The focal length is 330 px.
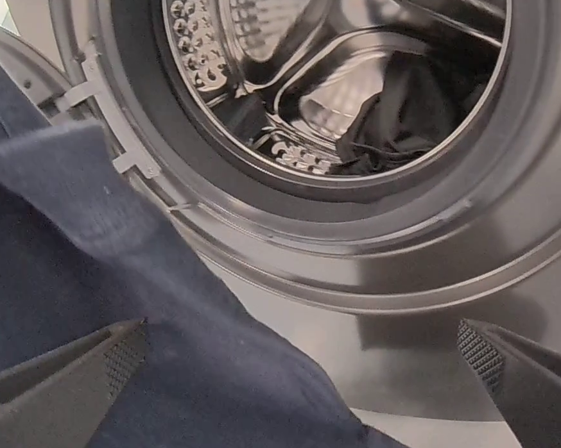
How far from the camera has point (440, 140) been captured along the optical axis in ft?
0.979

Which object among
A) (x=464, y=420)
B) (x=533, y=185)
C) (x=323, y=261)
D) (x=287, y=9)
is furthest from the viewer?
(x=287, y=9)

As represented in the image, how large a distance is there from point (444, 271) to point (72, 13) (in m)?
0.389

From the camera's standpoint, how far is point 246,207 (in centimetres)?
29.3

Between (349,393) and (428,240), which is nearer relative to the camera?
(428,240)

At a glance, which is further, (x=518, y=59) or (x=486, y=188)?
(x=486, y=188)

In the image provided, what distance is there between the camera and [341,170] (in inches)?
13.67

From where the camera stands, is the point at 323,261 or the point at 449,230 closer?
the point at 449,230

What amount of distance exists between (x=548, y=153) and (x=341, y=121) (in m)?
0.373

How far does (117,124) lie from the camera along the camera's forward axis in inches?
11.72

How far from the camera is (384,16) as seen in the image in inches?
14.43

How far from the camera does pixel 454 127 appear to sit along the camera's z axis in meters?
0.294

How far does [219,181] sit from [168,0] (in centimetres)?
18.5

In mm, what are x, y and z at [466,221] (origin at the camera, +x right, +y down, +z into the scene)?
(118, 2, 196)

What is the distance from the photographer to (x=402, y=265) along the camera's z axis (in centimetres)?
24.3

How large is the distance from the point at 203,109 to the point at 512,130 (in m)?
0.284

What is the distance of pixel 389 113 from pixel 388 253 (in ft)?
0.476

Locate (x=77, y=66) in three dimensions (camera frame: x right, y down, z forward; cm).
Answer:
(-20.7, -14.9, 27.8)

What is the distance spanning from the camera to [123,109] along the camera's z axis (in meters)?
0.283

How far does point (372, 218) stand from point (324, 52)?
0.320 meters

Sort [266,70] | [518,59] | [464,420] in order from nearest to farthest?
[518,59] < [464,420] < [266,70]

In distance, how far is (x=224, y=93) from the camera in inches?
20.06

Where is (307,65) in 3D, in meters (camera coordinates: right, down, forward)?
(0.041, -0.241, 0.465)
